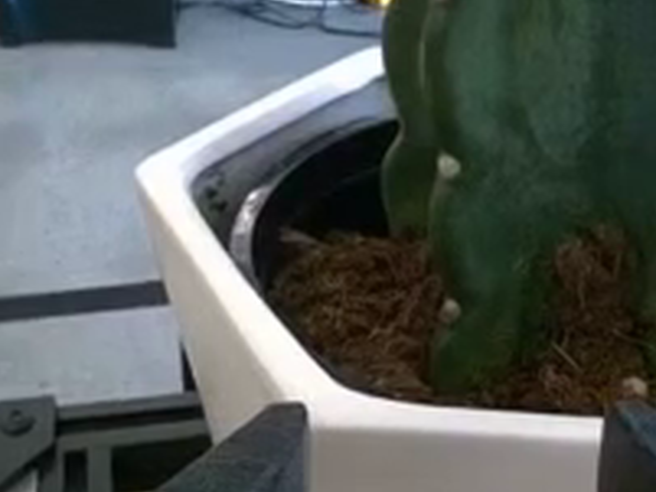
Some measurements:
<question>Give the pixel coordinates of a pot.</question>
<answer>x=553, y=490</answer>
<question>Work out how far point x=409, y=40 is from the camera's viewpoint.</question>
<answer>15.5 cm</answer>
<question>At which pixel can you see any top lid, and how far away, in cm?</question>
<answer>can't see any top lid</answer>
